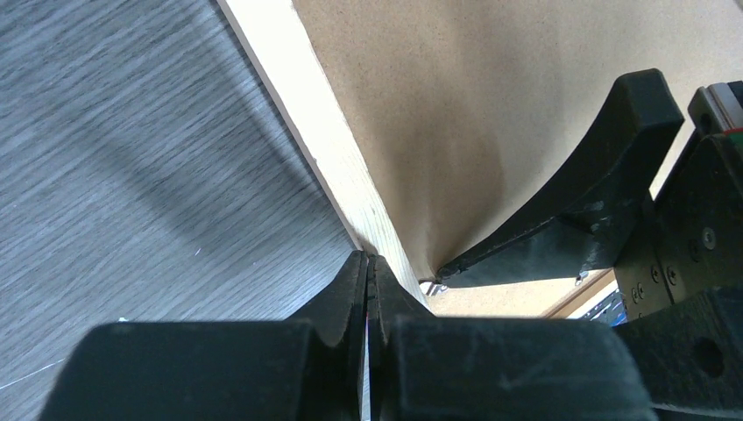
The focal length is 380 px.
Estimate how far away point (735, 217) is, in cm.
8.4
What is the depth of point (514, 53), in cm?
14.8
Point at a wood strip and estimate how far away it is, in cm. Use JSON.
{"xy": [264, 21], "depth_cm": 10.5}
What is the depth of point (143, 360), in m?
0.031
